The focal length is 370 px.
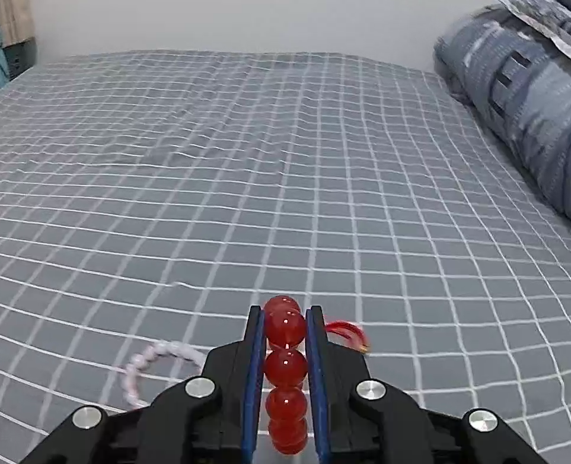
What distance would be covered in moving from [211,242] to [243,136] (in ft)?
1.049

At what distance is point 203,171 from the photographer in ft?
1.821

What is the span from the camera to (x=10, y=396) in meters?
0.218

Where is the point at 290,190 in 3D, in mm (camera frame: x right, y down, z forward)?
(8, -61, 527)

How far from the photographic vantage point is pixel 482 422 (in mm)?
59

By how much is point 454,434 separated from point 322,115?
0.766 m

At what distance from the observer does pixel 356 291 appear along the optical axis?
0.359 metres

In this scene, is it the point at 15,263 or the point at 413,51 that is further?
the point at 413,51

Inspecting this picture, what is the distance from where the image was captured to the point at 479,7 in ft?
2.787

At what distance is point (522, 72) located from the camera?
0.574 m

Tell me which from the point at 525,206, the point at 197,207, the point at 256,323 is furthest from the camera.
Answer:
the point at 525,206

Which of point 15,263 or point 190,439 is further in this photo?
point 15,263

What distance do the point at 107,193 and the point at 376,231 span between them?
1.245 ft

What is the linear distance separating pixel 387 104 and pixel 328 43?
33.9 centimetres

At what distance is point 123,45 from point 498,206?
117.1cm

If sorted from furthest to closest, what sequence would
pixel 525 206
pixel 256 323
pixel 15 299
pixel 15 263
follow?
pixel 525 206
pixel 15 263
pixel 15 299
pixel 256 323

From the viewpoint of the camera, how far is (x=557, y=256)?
0.417 metres

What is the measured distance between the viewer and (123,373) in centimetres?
25.8

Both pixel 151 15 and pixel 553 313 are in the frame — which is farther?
pixel 151 15

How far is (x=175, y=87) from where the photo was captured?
0.854 m

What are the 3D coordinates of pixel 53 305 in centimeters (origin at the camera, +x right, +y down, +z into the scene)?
(-23.2, 7.3, 30.6)

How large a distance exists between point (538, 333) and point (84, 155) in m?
0.733

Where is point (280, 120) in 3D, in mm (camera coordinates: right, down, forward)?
(-10, -232, 737)
